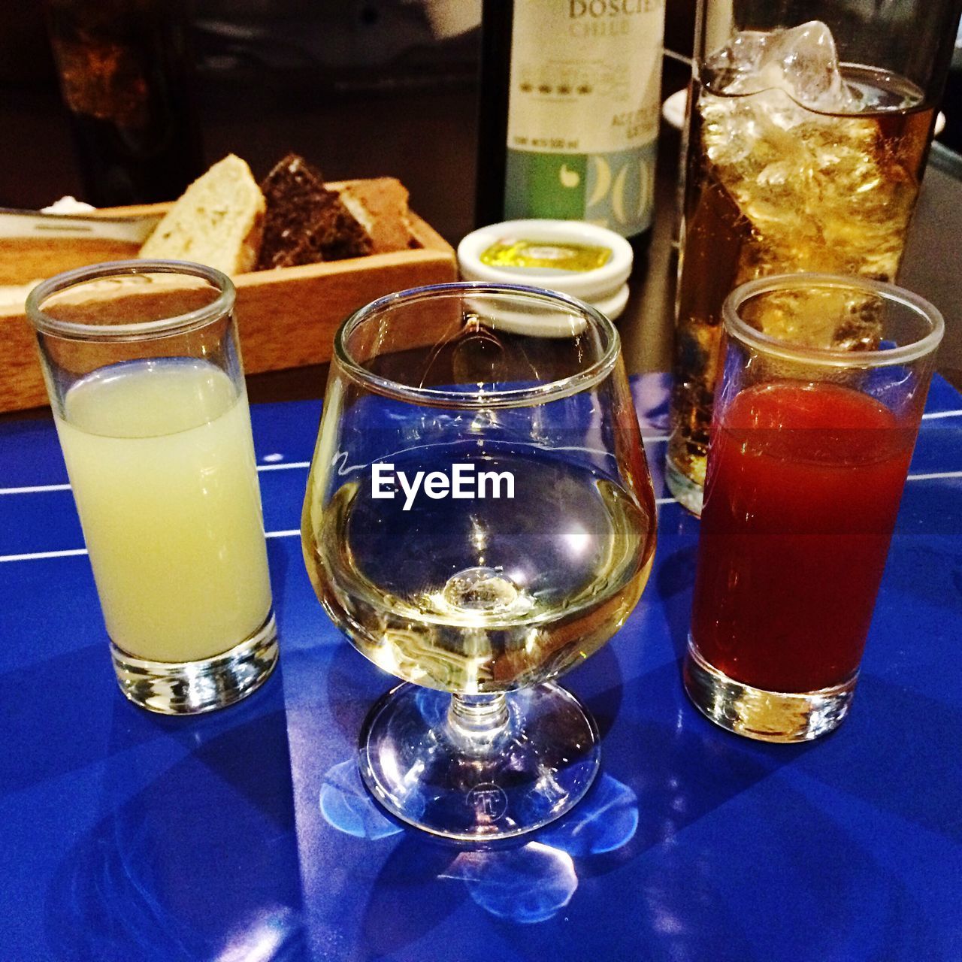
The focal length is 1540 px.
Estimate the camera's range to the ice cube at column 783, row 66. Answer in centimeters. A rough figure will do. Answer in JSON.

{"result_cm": 38}

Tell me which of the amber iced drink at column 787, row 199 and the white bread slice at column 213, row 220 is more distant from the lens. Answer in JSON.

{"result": "white bread slice"}

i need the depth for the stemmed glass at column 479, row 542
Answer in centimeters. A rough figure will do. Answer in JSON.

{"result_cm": 35}

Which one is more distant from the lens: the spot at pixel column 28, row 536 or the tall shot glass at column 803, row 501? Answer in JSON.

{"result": "spot at pixel column 28, row 536"}

